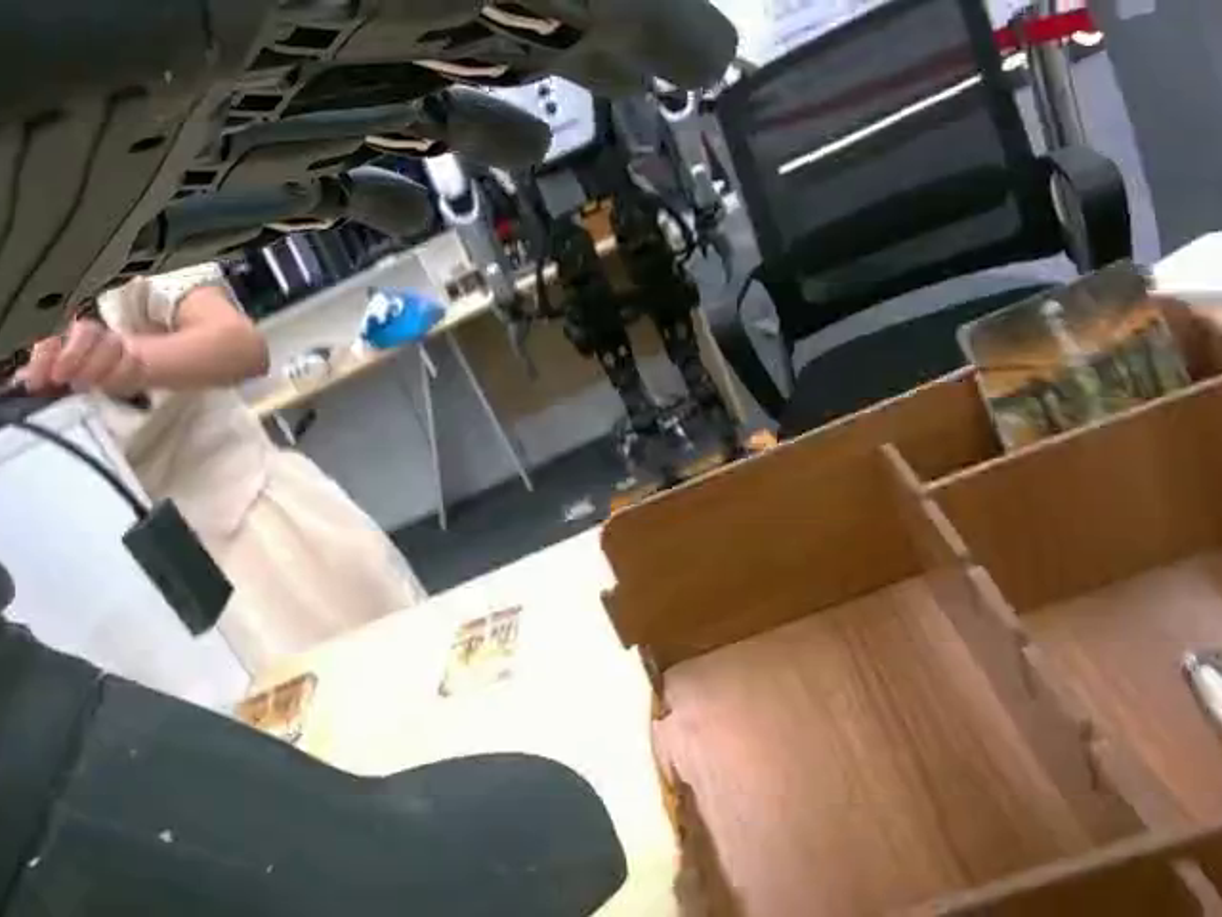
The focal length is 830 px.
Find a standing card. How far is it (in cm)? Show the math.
Pixel: (1070, 356)
Opposite edges: (980, 391), (1163, 319)
Size in the image = √((1163 − 980)² + (391 − 319)²) = 197 px
Physical size ≈ 5.6 cm
Depth = focal length × physical size / size in the image = 830 × 5.6 / 197 = 23.6 cm
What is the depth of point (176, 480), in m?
0.99
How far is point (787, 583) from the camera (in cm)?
28.7
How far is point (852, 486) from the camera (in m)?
0.27
